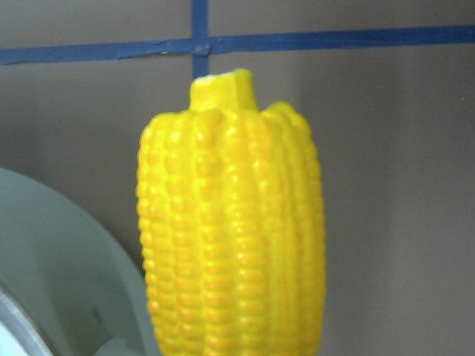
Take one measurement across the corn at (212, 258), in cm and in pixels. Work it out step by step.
True span ≈ 4.9 cm
Endpoints: (144, 263), (324, 251)
Apparent span = √((324 - 144)² + (263 - 251)²) = 180 px
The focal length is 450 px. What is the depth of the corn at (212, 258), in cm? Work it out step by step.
Distance from the camera = focal length × true span / apparent span = 450 × 4.9 / 180 = 12.2 cm
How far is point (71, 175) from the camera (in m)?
0.277
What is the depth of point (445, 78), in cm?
25.1
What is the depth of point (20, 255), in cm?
16.8
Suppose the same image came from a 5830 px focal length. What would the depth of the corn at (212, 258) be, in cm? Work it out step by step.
Distance from the camera = focal length × true span / apparent span = 5830 × 4.9 / 180 = 158.7 cm
